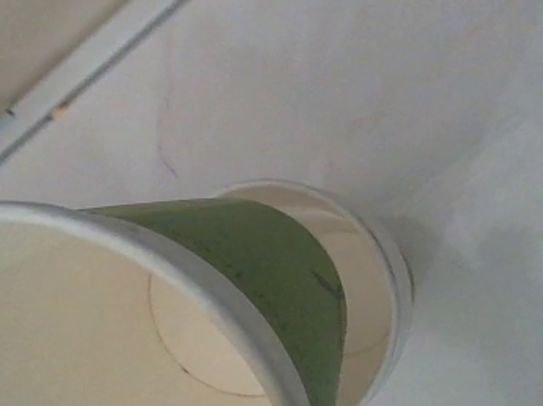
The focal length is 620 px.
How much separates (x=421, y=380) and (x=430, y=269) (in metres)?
0.059

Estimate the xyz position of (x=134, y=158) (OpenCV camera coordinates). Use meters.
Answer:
(-0.084, -0.027, 0.390)

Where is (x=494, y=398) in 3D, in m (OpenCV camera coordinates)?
(0.115, 0.101, 0.305)

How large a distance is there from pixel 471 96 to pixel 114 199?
0.726 ft

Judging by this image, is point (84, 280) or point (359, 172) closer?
point (84, 280)

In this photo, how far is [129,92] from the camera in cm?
39.5

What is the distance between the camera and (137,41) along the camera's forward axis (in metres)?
0.403

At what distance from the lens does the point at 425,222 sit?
325 mm

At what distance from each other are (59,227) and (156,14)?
36.2cm

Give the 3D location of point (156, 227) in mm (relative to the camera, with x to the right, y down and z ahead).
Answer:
(-17, 4, 93)

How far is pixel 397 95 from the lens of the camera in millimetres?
336

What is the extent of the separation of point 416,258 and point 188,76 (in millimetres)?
175

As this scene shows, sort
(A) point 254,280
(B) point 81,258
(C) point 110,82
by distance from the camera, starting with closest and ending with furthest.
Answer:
(A) point 254,280 < (B) point 81,258 < (C) point 110,82

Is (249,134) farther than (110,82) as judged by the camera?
No

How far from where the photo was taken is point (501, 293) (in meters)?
0.308

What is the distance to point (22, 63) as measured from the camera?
42.4cm

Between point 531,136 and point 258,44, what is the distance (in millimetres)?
161

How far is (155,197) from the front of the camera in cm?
38.2

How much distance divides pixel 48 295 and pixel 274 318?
0.233 ft

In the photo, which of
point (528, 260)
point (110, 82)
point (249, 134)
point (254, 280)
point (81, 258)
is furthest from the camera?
point (110, 82)

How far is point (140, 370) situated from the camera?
16.3 centimetres

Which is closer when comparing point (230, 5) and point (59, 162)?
point (230, 5)

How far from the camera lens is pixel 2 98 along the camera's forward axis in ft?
1.447
